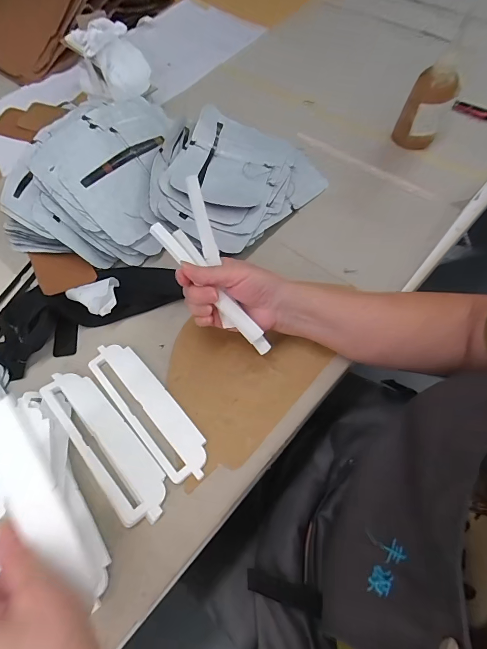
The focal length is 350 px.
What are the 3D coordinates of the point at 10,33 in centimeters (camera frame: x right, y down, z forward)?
(-44.3, -55.2, 67.2)

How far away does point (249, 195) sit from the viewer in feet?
1.622

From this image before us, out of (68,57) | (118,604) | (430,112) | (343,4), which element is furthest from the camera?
(343,4)

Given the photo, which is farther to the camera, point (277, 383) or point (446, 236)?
point (446, 236)

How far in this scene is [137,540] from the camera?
12.41 inches

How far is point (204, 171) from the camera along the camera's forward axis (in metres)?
0.513

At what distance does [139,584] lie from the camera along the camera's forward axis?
0.297m

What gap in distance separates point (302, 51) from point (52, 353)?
80.8cm

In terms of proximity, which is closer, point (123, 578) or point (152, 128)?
point (123, 578)

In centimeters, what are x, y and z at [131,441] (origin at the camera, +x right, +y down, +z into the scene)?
(-11.7, 12.2, 35.4)

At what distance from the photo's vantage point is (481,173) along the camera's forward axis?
585mm

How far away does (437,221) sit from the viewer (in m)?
0.528

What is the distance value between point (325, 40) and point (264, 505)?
912mm

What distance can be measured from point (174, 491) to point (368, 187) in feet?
1.641

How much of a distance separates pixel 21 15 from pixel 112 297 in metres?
0.668

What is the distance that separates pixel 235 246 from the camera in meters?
0.466

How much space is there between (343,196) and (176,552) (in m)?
0.522

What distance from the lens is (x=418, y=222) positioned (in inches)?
20.85

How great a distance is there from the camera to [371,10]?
0.748 meters

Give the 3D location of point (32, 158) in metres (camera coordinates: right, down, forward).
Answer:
(-0.269, -0.210, 0.443)

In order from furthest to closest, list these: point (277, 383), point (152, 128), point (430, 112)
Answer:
point (430, 112)
point (152, 128)
point (277, 383)

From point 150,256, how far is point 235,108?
0.401 m
